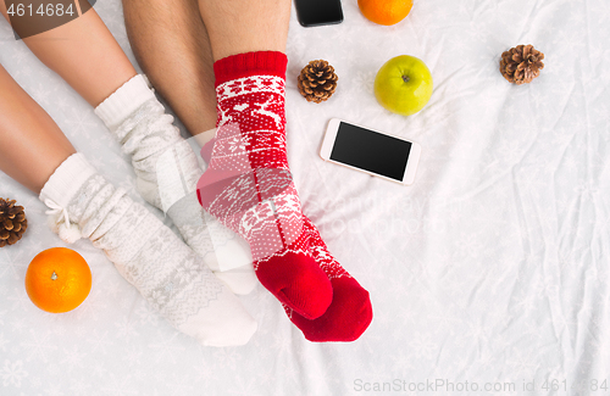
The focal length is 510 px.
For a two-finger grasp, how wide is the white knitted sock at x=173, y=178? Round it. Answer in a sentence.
The physical width of the white knitted sock at x=173, y=178 comes out to 3 inches.

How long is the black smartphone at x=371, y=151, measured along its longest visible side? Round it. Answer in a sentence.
The longest side of the black smartphone at x=371, y=151 is approximately 5 inches.

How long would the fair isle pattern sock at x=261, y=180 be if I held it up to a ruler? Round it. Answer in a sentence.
Lengthwise, the fair isle pattern sock at x=261, y=180 comes in at around 13 inches.

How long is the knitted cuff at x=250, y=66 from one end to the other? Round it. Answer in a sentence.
At its longest, the knitted cuff at x=250, y=66 measures roughly 4 inches.

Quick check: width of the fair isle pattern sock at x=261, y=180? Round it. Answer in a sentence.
The breadth of the fair isle pattern sock at x=261, y=180 is about 5 inches.

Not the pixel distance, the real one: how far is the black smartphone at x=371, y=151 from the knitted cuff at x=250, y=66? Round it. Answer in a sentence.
The distance separating the black smartphone at x=371, y=151 and the knitted cuff at x=250, y=66 is roughly 9 inches.

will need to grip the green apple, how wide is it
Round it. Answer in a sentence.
The width of the green apple is 3 inches.

